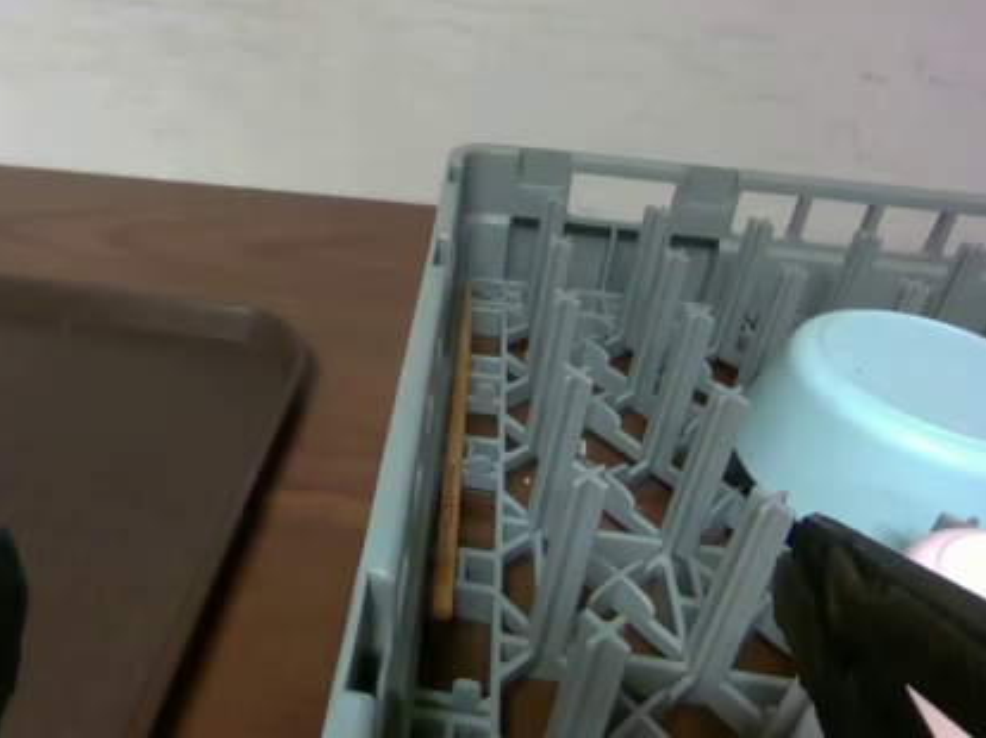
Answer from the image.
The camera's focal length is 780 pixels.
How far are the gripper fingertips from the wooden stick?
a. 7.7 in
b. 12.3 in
a
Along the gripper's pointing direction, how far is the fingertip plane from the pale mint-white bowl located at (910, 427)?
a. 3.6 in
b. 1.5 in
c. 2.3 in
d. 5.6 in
d
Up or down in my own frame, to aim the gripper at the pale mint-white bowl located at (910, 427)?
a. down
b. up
a
